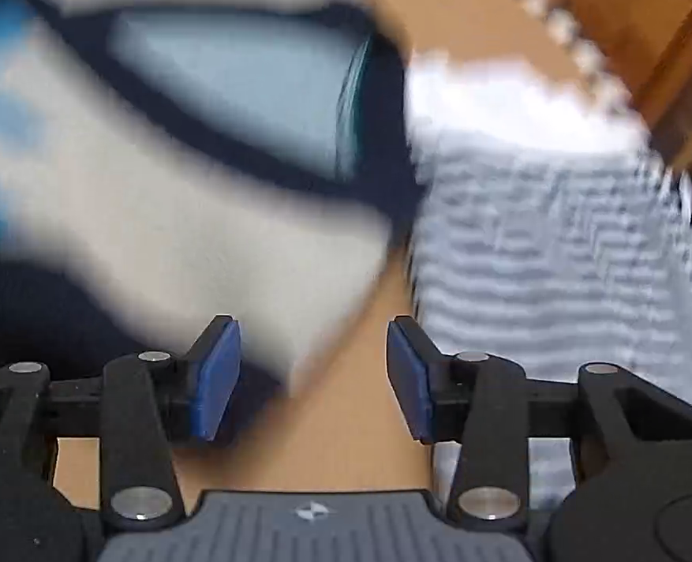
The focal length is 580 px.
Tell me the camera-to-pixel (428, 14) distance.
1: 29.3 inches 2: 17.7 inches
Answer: 2
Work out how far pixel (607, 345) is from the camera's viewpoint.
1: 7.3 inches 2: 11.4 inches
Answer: 2
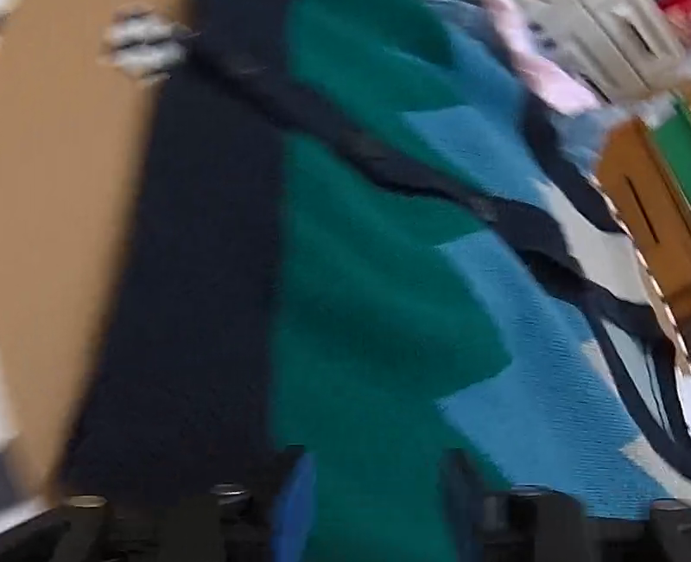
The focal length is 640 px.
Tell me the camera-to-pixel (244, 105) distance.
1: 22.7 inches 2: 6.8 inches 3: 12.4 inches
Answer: 3
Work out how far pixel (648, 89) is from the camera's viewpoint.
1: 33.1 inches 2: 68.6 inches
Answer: 2
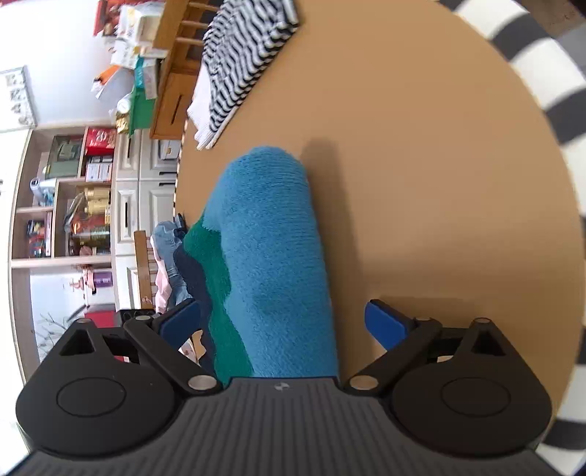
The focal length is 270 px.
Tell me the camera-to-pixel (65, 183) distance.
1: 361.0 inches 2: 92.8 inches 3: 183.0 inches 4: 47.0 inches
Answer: 4
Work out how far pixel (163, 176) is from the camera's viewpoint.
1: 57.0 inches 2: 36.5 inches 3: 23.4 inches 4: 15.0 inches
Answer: 1
